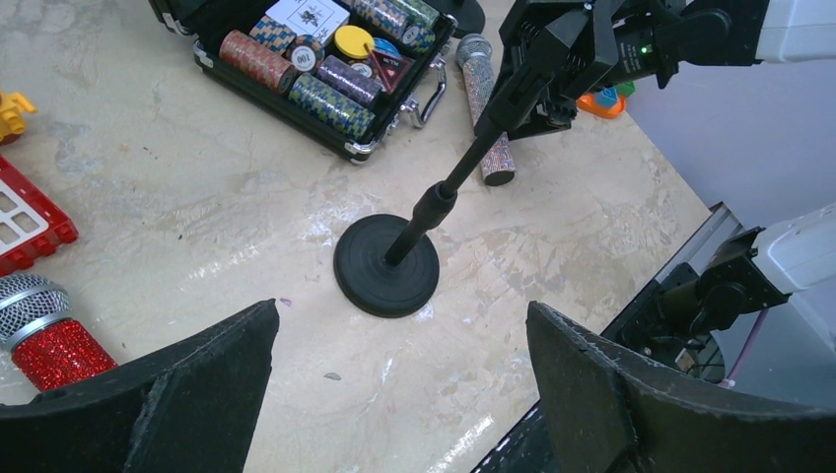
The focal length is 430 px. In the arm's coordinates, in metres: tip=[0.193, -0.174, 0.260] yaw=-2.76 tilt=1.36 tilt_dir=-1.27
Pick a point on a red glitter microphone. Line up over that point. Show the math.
Red glitter microphone: at (59, 357)
Where the gripper would land: (304, 403)
Error right in the picture ≈ -0.165 m
Error up in the picture ≈ 0.014 m
Picture right, in the arm's axes = (cos(yaw), sin(yaw)) = (cos(-2.76), sin(-2.76)) = (-0.928, -0.372)
Picture up, in the arm's axes = (-sin(yaw), cos(yaw)) = (0.372, -0.928)
Move = error right × picture right + error up × picture up = -0.165 × (-0.928, -0.372) + 0.014 × (0.372, -0.928) = (0.158, 0.048) m
Target = tip + move = (0.193, -0.174) + (0.158, 0.048) = (0.351, -0.126) m
Length of the move = √(0.158² + 0.048²) = 0.165 m
Already lined up (within 0.02 m)? 0.165 ≥ 0.02, so no
